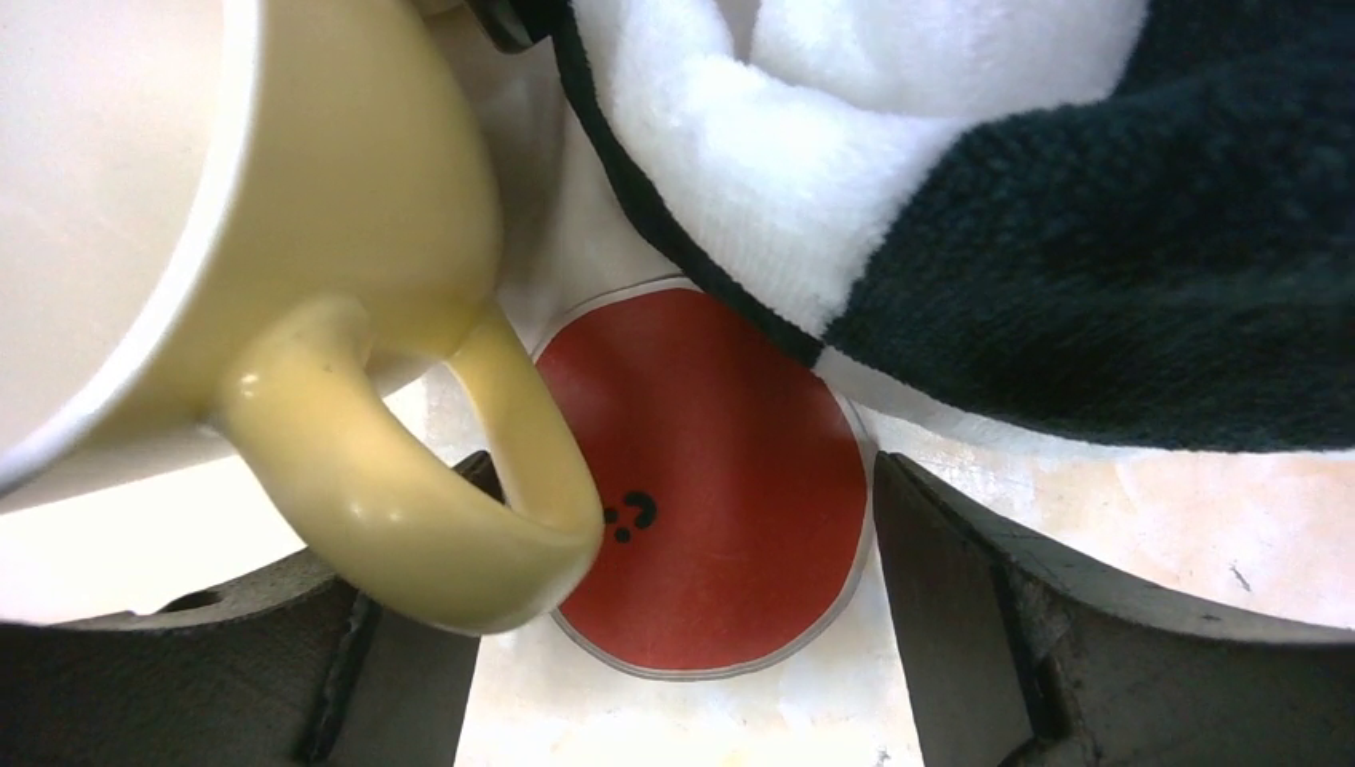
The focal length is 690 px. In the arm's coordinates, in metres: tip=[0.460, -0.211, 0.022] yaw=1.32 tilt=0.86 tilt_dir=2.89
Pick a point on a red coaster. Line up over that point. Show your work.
Red coaster: at (713, 427)
Spot straight below the gripper: (688, 472)
Error right in the image ≈ 0.005 m
Error up in the image ≈ 0.009 m
Image right, in the arm's axes = (cos(yaw), sin(yaw)) = (cos(1.32), sin(1.32)) = (0.248, 0.969)
Image up, in the arm's axes = (-sin(yaw), cos(yaw)) = (-0.969, 0.248)
Move = error right × image right + error up × image up = 0.005 × (0.248, 0.969) + 0.009 × (-0.969, 0.248) = (-0.007, 0.007) m
New position = tip + move = (0.460, -0.211) + (-0.007, 0.007) = (0.453, -0.204) m
Length of the move = √((-0.007)² + 0.007²) = 0.010 m
Lined up before moving (within 0.02 m)? 0.010 < 0.02, so yes
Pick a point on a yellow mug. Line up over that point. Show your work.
Yellow mug: at (251, 198)
Spot straight below the gripper: (688, 472)
Error right in the image ≈ -0.033 m
Error up in the image ≈ 0.034 m
Image right, in the arm's axes = (cos(yaw), sin(yaw)) = (cos(1.32), sin(1.32)) = (0.248, 0.969)
Image up, in the arm's axes = (-sin(yaw), cos(yaw)) = (-0.969, 0.248)
Move = error right × image right + error up × image up = -0.033 × (0.248, 0.969) + 0.034 × (-0.969, 0.248) = (-0.041, -0.024) m
New position = tip + move = (0.460, -0.211) + (-0.041, -0.024) = (0.419, -0.235) m
Length of the move = √((-0.041)² + (-0.024)²) = 0.048 m
Lined up before moving (within 0.02 m)? 0.048 ≥ 0.02, so no
